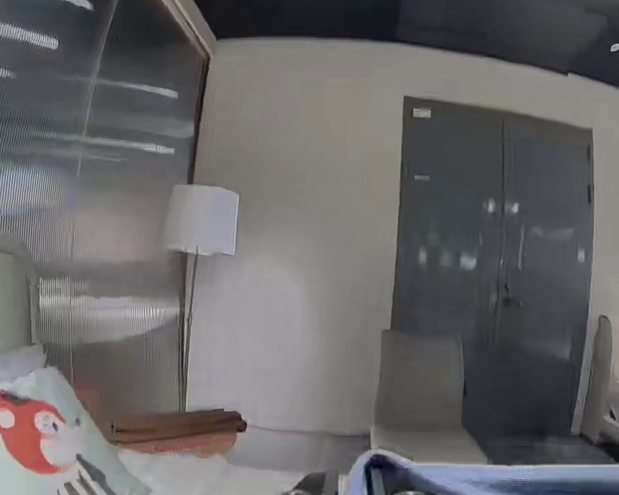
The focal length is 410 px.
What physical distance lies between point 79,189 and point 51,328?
22.51 inches

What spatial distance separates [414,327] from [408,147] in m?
1.19

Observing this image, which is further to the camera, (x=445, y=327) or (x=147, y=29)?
(x=445, y=327)

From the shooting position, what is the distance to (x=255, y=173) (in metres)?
2.69

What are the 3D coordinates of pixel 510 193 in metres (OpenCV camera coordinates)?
(1.355, -0.407, 2.560)

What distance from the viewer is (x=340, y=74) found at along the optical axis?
2721 millimetres

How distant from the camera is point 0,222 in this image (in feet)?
3.54

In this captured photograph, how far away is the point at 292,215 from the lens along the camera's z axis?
2.64m

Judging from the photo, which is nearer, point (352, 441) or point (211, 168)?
point (352, 441)

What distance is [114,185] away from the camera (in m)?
1.81

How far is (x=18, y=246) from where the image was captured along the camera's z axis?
1087 mm

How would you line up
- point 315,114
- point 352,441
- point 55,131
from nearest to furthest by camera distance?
1. point 55,131
2. point 352,441
3. point 315,114

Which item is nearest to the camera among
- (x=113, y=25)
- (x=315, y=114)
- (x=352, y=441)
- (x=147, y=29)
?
(x=113, y=25)

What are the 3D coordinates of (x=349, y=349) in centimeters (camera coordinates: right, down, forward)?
(25.1, 65.4, 254.1)

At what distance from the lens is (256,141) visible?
2718 mm

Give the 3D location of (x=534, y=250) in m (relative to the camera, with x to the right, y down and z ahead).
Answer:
(1.527, -0.018, 2.518)

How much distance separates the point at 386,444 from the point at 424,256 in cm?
141.2

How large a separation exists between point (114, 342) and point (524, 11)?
295.0 cm

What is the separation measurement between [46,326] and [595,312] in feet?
10.68

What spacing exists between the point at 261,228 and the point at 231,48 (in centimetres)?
139.1

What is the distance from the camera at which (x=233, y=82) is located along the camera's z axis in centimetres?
277.7

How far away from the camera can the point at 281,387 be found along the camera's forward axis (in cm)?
253.2

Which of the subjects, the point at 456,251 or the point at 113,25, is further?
the point at 456,251
